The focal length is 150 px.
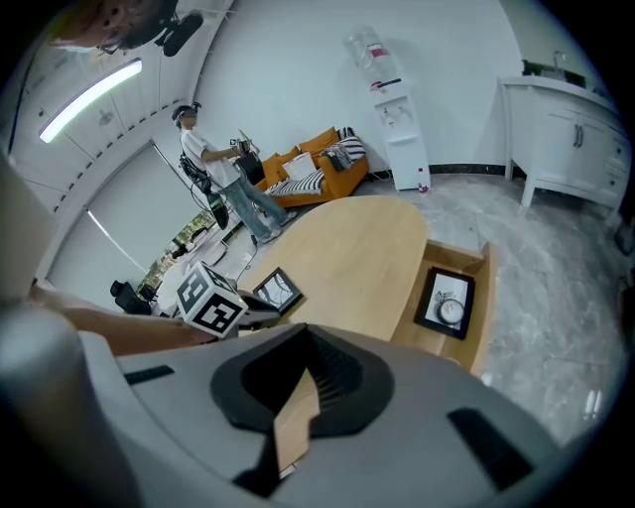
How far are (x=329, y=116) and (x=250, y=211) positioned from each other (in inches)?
51.86

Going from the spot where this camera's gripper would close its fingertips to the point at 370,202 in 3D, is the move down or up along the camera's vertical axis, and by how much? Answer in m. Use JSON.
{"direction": "up", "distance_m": 0.215}

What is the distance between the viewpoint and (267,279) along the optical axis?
0.431m

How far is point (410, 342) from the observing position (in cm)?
24.7

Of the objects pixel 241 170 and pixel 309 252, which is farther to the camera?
pixel 241 170

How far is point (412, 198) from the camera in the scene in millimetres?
1015

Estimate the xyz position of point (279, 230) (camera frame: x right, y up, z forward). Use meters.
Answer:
(-0.360, 0.260, 1.778)

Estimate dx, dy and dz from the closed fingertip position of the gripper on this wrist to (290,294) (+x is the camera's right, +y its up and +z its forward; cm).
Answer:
(-3.8, -4.6, 23.9)

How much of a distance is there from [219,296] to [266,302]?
0.159 meters

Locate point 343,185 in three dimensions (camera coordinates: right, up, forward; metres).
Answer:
(0.293, 0.568, 1.185)

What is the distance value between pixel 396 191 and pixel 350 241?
45.46 inches

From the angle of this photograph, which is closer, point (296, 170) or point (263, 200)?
point (296, 170)

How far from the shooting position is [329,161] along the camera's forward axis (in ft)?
3.338

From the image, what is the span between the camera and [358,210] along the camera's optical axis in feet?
1.503

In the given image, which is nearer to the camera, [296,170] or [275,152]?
[296,170]

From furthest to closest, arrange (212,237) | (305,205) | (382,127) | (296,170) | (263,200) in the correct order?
(212,237) > (305,205) > (263,200) > (296,170) > (382,127)

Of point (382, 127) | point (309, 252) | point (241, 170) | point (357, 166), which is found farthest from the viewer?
point (241, 170)

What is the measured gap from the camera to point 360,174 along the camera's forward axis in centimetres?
132.7

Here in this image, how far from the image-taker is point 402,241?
0.298 m

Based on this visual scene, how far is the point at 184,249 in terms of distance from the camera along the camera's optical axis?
2.518 meters

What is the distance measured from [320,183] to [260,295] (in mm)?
1099

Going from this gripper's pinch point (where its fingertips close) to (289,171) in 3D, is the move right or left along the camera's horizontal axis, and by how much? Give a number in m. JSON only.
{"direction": "left", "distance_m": 0.209}

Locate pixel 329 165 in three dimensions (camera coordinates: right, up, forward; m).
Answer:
(0.158, 0.660, 1.036)

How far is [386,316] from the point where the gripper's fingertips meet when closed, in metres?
0.181

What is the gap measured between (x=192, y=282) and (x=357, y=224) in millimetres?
399

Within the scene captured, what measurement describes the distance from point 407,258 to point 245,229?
2.763 m

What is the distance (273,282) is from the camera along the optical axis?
0.408m
